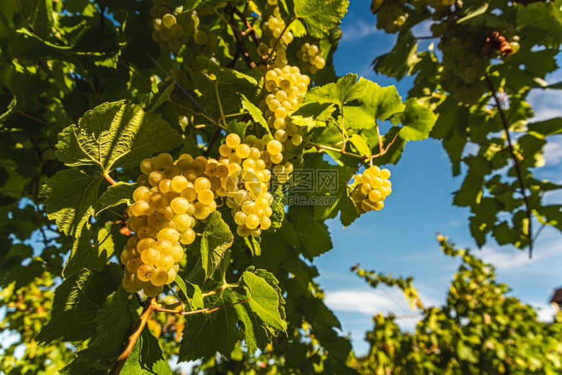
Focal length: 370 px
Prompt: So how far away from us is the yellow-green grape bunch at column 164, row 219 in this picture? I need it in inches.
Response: 11.1 inches

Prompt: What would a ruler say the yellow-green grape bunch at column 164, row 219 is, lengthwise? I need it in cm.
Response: 11.3 centimeters

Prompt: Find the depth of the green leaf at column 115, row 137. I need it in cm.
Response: 32.3 centimeters

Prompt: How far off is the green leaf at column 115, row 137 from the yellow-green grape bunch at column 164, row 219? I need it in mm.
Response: 98 millimeters

